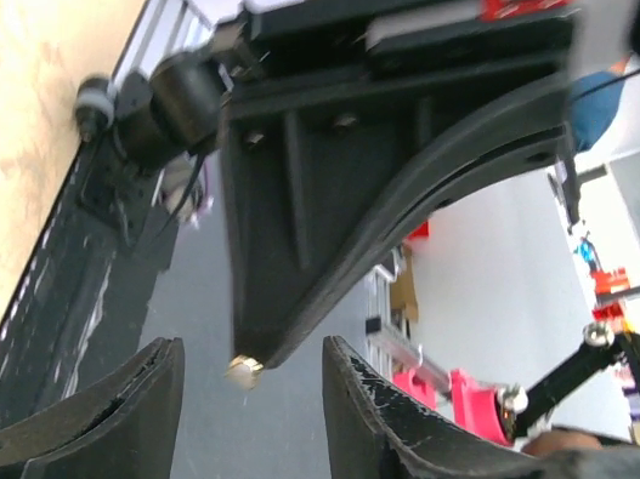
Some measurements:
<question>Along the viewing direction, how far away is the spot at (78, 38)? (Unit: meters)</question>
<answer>0.522</answer>
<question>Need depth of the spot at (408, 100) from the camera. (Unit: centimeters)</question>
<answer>14.9</answer>
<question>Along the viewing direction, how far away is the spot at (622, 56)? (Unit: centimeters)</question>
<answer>16.2</answer>
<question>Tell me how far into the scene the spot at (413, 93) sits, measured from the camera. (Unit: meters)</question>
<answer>0.147</answer>
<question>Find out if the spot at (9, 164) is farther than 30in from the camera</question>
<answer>no</answer>
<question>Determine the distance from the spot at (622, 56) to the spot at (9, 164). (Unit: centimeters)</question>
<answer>42.0</answer>
